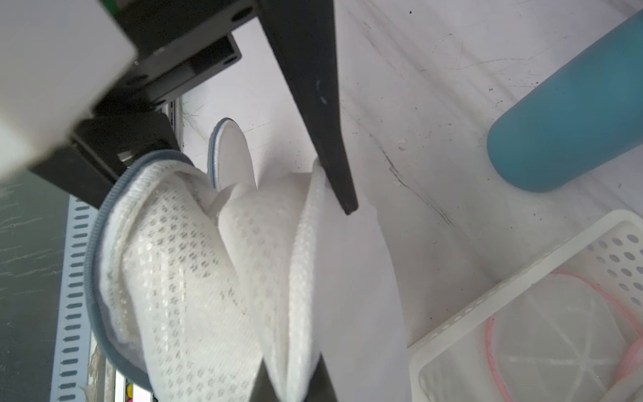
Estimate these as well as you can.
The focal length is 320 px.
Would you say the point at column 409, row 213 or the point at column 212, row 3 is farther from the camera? point at column 409, row 213
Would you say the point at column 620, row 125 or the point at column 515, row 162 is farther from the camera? point at column 515, row 162
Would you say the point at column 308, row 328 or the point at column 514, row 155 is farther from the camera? point at column 514, row 155
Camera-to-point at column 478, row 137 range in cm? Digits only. 42.7
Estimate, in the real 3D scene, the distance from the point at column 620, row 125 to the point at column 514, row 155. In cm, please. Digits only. 10.2
